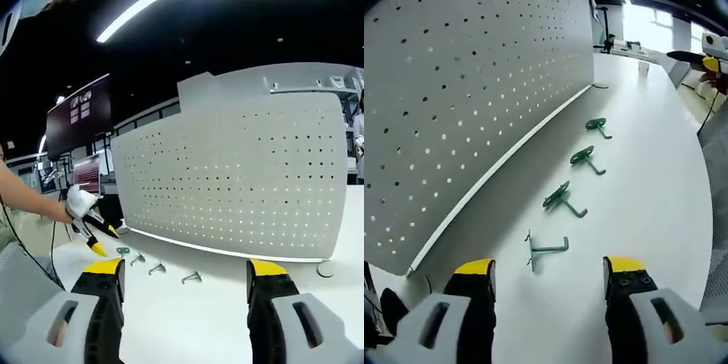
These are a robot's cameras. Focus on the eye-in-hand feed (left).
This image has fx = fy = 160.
The surface at <262, 75>: how much farther than the hooks at <157, 268>, in centimetres? -> Relative to the hooks at <157, 268>, the surface at <262, 75> is further back by 174.8 centimetres.
What's the camera depth reading for the surface at <274, 176>, in centimetres? -> The surface at <274, 176> has a depth from the camera of 28.5 centimetres.
How far into the scene is the board at <234, 182>, counting from the camera, in centimetres? -> The z-distance from the camera to the board at <234, 182> is 33.9 centimetres.
Looking at this photo, what's the depth of the surface at <264, 66>, in centimetres? -> Relative to the camera, the surface at <264, 66> sits at a depth of 203.0 centimetres.
